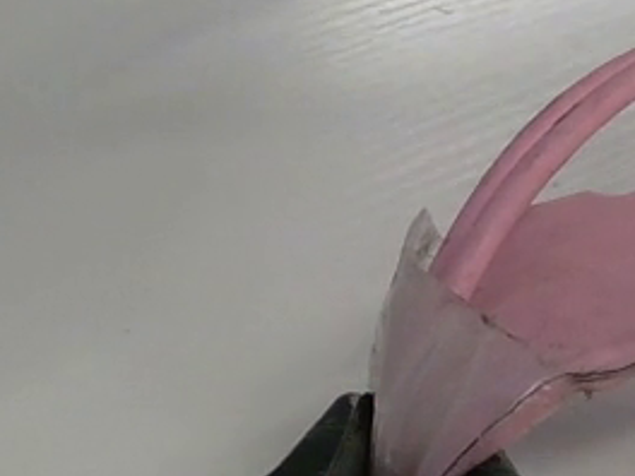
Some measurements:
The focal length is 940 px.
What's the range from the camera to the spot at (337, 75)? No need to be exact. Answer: 287 millimeters.
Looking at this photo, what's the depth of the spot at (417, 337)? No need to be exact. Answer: 135 millimeters.
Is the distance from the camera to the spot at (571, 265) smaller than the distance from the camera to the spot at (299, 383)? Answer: Yes.
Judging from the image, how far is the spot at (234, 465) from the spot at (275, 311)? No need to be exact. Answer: 49 millimeters.
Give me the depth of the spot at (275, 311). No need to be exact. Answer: 288 millimeters.
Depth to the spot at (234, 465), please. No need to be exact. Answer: 288 millimeters.
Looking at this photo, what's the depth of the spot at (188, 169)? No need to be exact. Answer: 288 millimeters.
